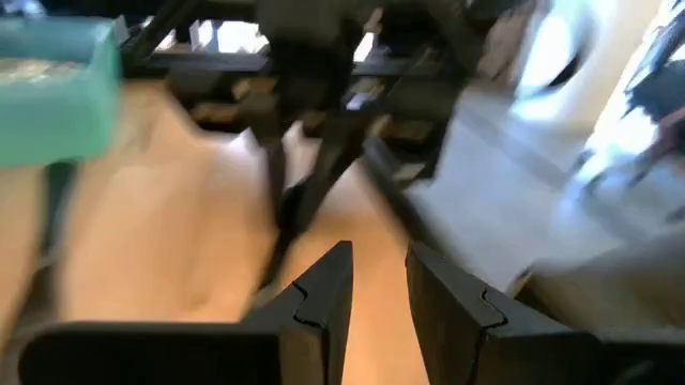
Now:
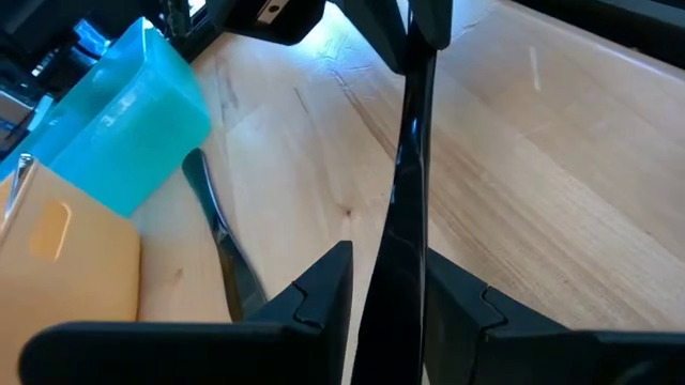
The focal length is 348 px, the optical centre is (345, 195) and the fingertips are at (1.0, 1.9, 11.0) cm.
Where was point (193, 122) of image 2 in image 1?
[91, 134]
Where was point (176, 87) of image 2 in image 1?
[97, 99]
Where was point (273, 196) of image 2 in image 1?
[129, 255]
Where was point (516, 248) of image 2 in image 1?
out of view
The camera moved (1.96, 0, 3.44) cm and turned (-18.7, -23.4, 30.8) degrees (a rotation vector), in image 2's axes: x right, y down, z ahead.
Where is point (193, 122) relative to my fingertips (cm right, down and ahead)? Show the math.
Same point in image 1: (91, 134)
Lens distortion: small
Without the rotation = (91, 134) rotated by (18.7, 23.4, -30.8) degrees = (232, 125)
Disparity in x = 232 - 193 = 39 px
Pixels from centre = 232 - 345 = -113 px
Depth = (focal length × move right - pixels from centre × move ahead) / disparity = (348 × 1.96 - (-113) × 3.44) / 39 = (682.08 - (-388.72)) / 39 = 1070.8 / 39 = 27.5 cm
Right of the camera = (x - centre x) × depth / focal length = (193 - 345) × 27.5 / 348 = -12.0 cm
Down from the camera = (y - centre y) × depth / focal length = (122 - 195) × 27.5 / 348 = -5.8 cm
Offset = (right, down, depth) - fingertips = (-12.0, -5.8, 27.5) - (1.0, 1.9, 11.0) = (-13.0, -7.7, 16.5) cm
If I closed now, would that point be between the fingertips? no
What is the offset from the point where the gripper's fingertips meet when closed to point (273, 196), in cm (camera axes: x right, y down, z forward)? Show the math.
Same point in image 1: (129, 255)
Lens distortion: small
Without the rotation = (129, 255) rotated by (18.7, 23.4, -30.8) degrees = (315, 196)
Disparity in x = 315 - 273 = 42 px
Pixels from centre = 315 - 345 = -30 px
Depth = (focal length × move right - pixels from centre × move ahead) / disparity = (348 × 1.96 - (-30) × 3.44) / 42 = (682.08 - (-103.2)) / 42 = 785.28 / 42 = 18.7 cm
Right of the camera = (x - centre x) × depth / focal length = (273 - 345) × 18.7 / 348 = -3.9 cm
Down from the camera = (y - centre y) × depth / focal length = (196 - 195) × 18.7 / 348 = 0.1 cm
Offset = (right, down, depth) - fingertips = (-3.9, 0.1, 18.7) - (1.0, 1.9, 11.0) = (-4.9, -1.8, 7.7) cm
If I closed now, would that point be between the fingertips? no
